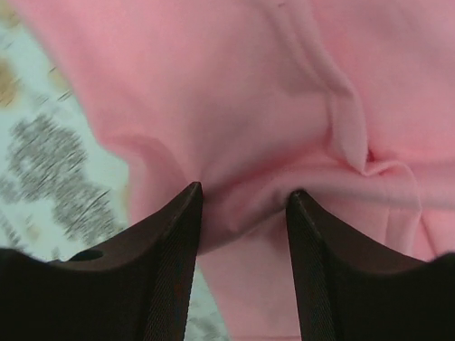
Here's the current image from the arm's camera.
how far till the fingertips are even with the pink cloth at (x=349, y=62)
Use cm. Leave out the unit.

2.4

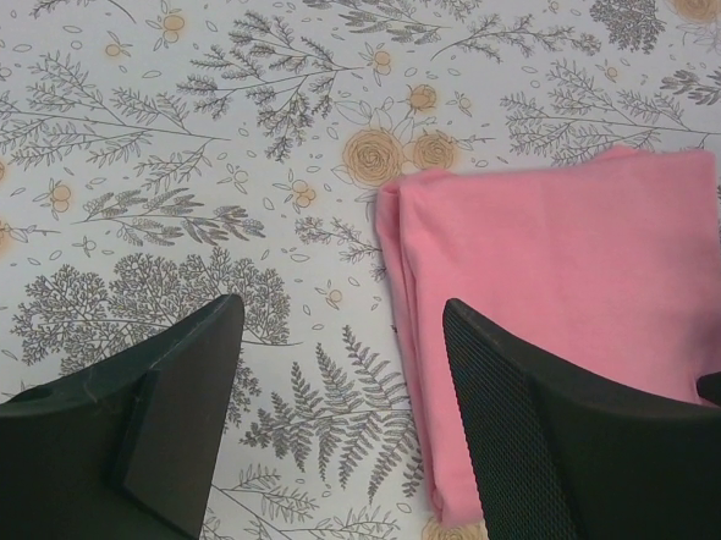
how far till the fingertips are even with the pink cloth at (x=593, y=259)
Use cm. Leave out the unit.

10.5

